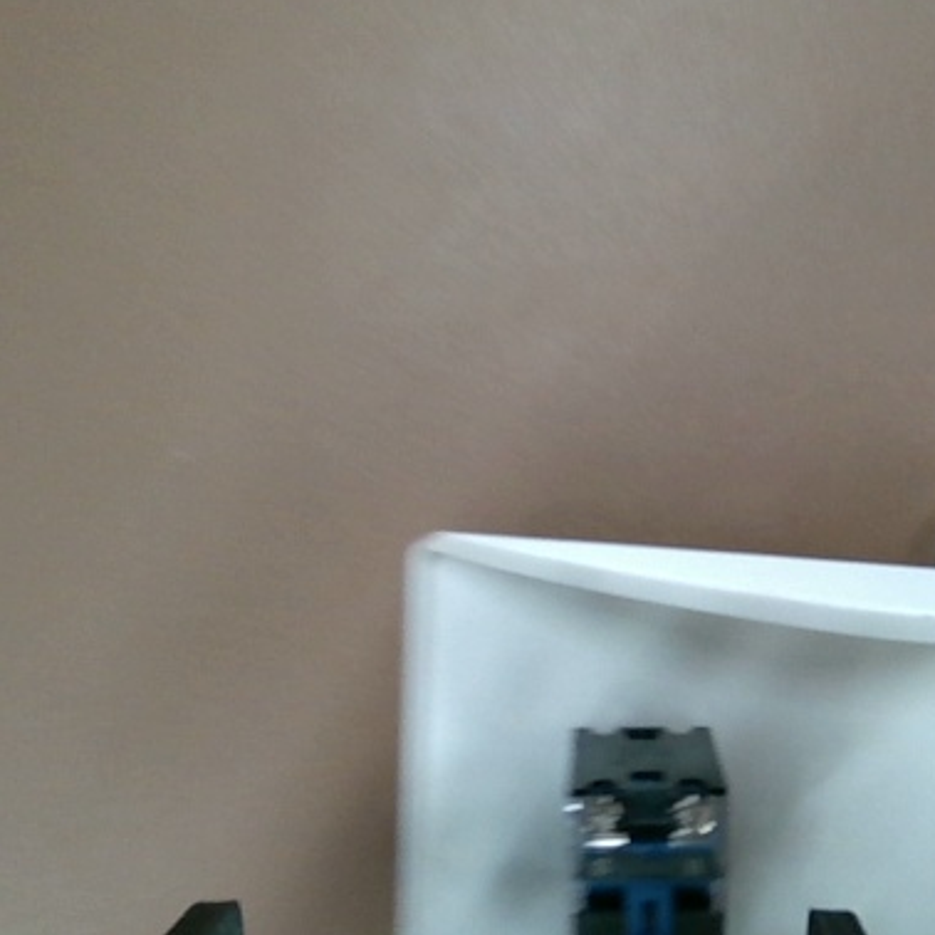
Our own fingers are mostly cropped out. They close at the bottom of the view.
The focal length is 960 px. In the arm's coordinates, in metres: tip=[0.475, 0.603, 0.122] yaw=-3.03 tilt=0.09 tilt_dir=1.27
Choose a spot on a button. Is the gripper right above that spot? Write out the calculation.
Button: at (644, 928)
Spot straight below the gripper: (557, 793)
Error right in the picture: about 0.020 m
Error up in the picture: about -0.012 m
Picture right, in the arm's axes = (cos(yaw), sin(yaw)) = (cos(-3.03), sin(-3.03)) = (-0.994, -0.111)
Picture up, in the arm's axes = (-sin(yaw), cos(yaw)) = (0.111, -0.994)
Move = error right * picture right + error up * picture up = 0.020 * (-0.994, -0.111) + (-0.012) * (0.111, -0.994) = (-0.021, 0.010) m
Goal = tip + move = (0.475, 0.603) + (-0.021, 0.010) = (0.454, 0.613) m
Distance to move = sqrt((-0.021)^2 + 0.010^2) = 0.023 m
Lined up (within 0.02 m)? 0.023 >= 0.02, so no
